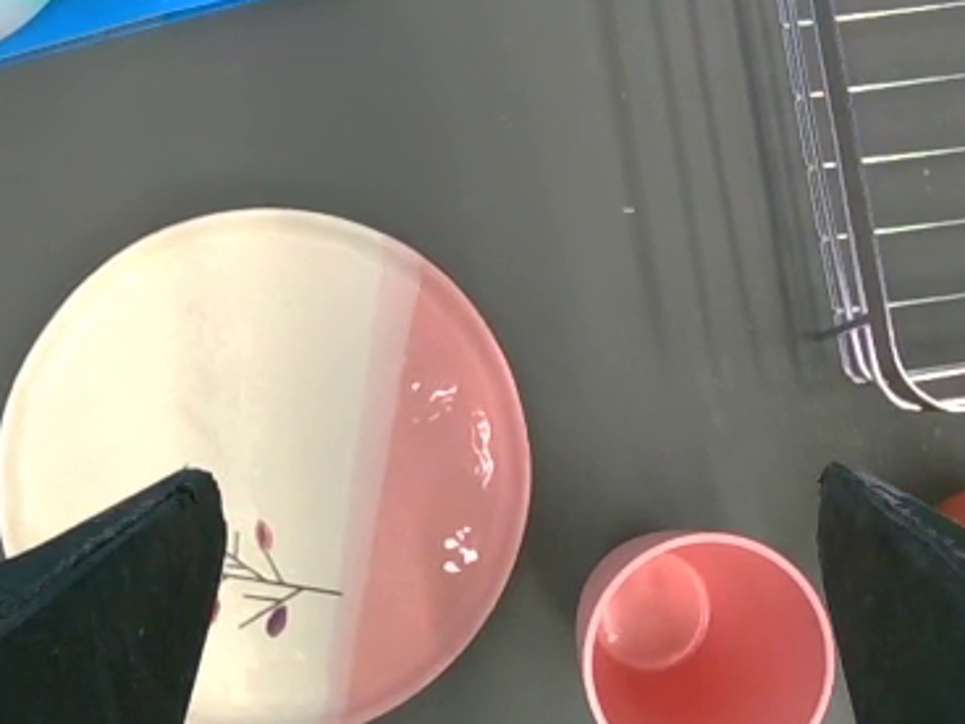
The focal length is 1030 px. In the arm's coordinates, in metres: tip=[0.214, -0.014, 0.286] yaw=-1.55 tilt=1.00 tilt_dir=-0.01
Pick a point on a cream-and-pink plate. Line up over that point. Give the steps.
Cream-and-pink plate: at (289, 352)
Spot straight below the gripper: (493, 494)
Gap right in the picture ≈ -0.082 m
Gap up in the picture ≈ 0.057 m
Picture right, in the arm's axes = (cos(yaw), sin(yaw)) = (cos(-1.55), sin(-1.55)) = (0.021, -1.000)
Picture up, in the arm's axes = (-sin(yaw), cos(yaw)) = (1.000, 0.021)
Move = gap right × picture right + gap up × picture up = -0.082 × (0.021, -1.000) + 0.057 × (1.000, 0.021) = (0.055, 0.083) m
Target = tip + move = (0.214, -0.014) + (0.055, 0.083) = (0.269, 0.069) m
Distance to move = √(0.055² + 0.083²) = 0.100 m
Lined up to begin with (within 0.02 m)? 0.100 ≥ 0.02, so no
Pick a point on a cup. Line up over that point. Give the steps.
Cup: at (701, 628)
Spot straight below the gripper: (493, 494)
Gap right in the picture ≈ 0.084 m
Gap up in the picture ≈ -0.054 m
Picture right, in the arm's axes = (cos(yaw), sin(yaw)) = (cos(-1.55), sin(-1.55)) = (0.021, -1.000)
Picture up, in the arm's axes = (-sin(yaw), cos(yaw)) = (1.000, 0.021)
Move = gap right × picture right + gap up × picture up = 0.084 × (0.021, -1.000) + (-0.054) × (1.000, 0.021) = (-0.052, -0.085) m
Target = tip + move = (0.214, -0.014) + (-0.052, -0.085) = (0.162, -0.099) m
Distance to move = √((-0.052)² + (-0.085)²) = 0.100 m
Lined up to begin with (within 0.02 m)? 0.100 ≥ 0.02, so no
